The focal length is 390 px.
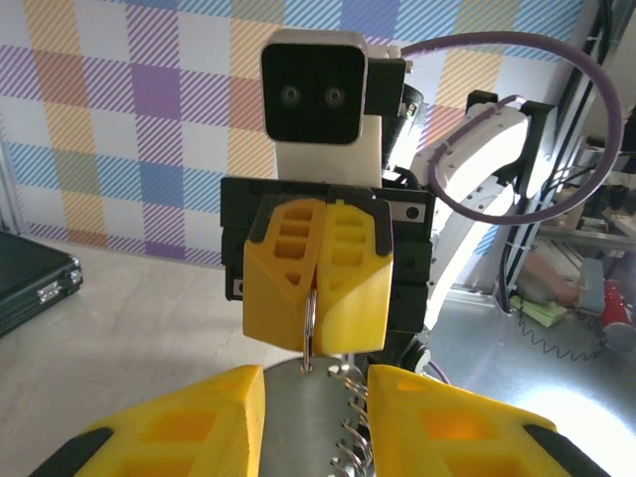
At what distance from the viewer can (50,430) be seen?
42.7cm

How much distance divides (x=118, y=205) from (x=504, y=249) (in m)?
0.774

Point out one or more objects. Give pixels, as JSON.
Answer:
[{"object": "chain", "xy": [351, 427]}]

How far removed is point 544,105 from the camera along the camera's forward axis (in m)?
0.400

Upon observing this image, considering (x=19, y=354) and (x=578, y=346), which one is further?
(x=578, y=346)

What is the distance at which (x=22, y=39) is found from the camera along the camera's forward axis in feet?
2.207

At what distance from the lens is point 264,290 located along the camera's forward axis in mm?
120

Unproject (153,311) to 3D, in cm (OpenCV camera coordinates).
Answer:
(-25.3, 11.4, 61.9)

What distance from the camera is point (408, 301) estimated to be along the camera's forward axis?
18.2cm

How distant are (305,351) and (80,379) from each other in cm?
50.5

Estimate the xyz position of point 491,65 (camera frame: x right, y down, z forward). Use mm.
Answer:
(283, -276, 612)

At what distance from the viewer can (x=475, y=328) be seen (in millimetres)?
679

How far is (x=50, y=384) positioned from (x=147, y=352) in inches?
4.59

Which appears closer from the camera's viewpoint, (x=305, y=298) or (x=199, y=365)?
(x=305, y=298)

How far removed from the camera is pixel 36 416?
43.9 cm

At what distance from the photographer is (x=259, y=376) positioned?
0.086 metres

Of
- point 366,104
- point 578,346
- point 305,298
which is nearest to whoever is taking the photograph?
point 305,298

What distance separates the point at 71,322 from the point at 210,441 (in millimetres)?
623
